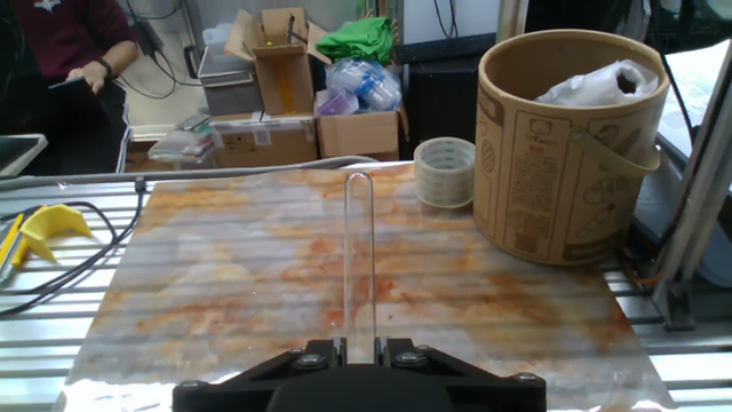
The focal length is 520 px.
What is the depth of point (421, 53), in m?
2.159
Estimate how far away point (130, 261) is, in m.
0.688
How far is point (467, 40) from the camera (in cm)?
217.4
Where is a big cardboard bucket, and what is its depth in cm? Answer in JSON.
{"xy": [567, 158], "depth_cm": 53.5}
